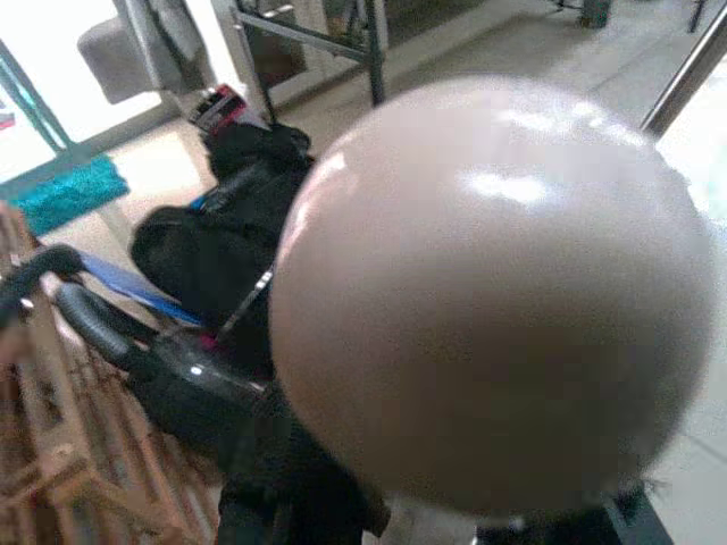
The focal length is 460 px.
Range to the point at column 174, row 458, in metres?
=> 0.75 metres from the camera.
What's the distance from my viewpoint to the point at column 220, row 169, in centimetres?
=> 109 centimetres from the camera.
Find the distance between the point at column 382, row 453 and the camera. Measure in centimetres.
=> Its depth is about 6 centimetres.
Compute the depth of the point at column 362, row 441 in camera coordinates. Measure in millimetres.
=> 64 millimetres from the camera.
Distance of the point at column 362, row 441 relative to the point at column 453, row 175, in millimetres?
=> About 37 millimetres, straight-line.
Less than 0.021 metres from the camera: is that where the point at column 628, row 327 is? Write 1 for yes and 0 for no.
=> 0
